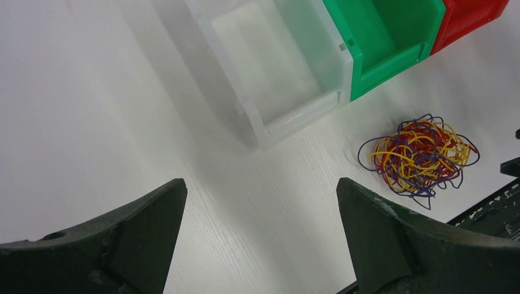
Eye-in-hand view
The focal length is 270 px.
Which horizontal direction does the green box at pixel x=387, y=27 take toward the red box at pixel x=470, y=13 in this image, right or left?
Right.
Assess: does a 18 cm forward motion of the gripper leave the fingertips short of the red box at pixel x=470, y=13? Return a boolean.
True
